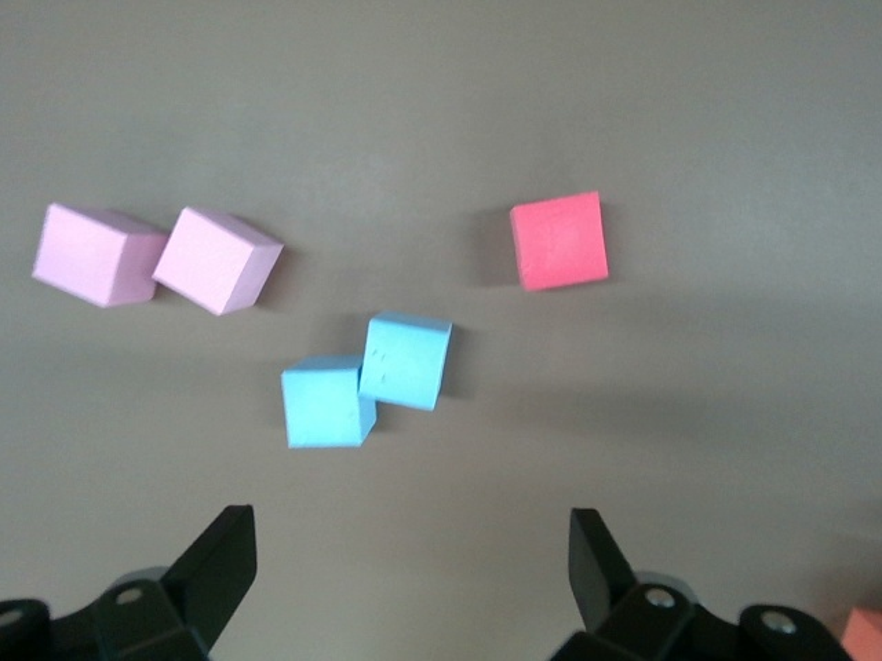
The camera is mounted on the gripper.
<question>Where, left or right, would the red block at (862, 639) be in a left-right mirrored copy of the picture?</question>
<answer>left</answer>
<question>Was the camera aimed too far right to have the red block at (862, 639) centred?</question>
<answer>no</answer>
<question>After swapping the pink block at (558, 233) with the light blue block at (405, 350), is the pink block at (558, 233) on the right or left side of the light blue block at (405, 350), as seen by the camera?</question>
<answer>left</answer>
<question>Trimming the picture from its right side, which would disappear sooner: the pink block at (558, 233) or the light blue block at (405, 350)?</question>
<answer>the pink block</answer>
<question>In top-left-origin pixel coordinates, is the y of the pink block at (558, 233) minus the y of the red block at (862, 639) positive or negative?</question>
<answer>negative</answer>
